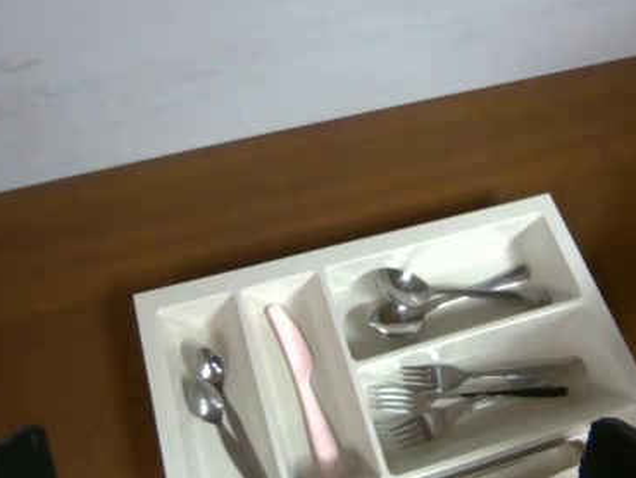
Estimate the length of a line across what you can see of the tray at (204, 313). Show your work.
True span ~ 43.5 cm
Edge pixels: (161, 447), (620, 335)
Span in pixels = sqrt((620 - 161)**2 + (447 - 335)**2) = 472 px
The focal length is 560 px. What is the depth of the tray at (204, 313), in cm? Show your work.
Distance = focal length * true span / span in pixels = 560 * 43.5 / 472 = 51.6 cm
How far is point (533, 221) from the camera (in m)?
0.59
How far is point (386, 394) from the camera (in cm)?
53.6
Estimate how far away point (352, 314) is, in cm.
57.4
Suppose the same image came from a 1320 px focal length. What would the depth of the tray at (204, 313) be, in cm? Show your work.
Distance = focal length * true span / span in pixels = 1320 * 43.5 / 472 = 121.7 cm
